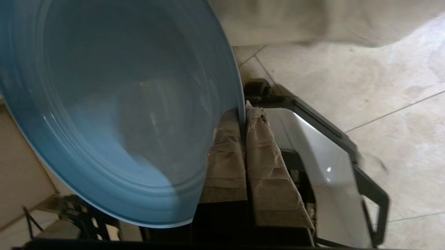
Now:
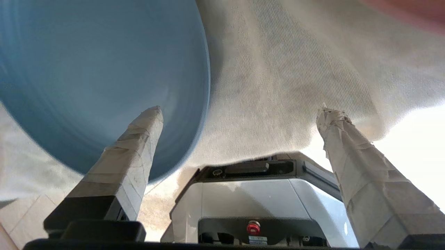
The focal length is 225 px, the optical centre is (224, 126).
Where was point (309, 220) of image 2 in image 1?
[293, 152]
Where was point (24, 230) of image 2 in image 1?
hidden
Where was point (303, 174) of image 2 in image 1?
[292, 106]
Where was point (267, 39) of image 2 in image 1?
out of view
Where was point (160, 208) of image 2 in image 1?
hidden
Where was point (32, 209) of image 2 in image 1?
hidden
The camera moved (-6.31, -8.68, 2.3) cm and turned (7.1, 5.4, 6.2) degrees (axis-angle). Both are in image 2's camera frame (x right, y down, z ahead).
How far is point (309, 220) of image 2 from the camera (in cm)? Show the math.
In image 1: (293, 152)
Lens distortion: small
Corrected for the turn = (293, 152) rotated by (-7.1, -5.4, -6.2) degrees = (275, 173)
Shift in y = 173 − 220 = -47 px
Pixels from centre = 173 − 126 = 47 px
Depth = (focal length × move down − pixels from centre × move ahead) / shift = (225 × (-8.68) − 47 × 2.3) / (-47) = (-1953 − 108.1) / (-47) = -2061.1 / (-47) = 43.9 cm
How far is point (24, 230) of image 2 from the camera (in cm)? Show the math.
In image 1: hidden, so can't triangulate
Depth by eye ≈ 130.1 cm
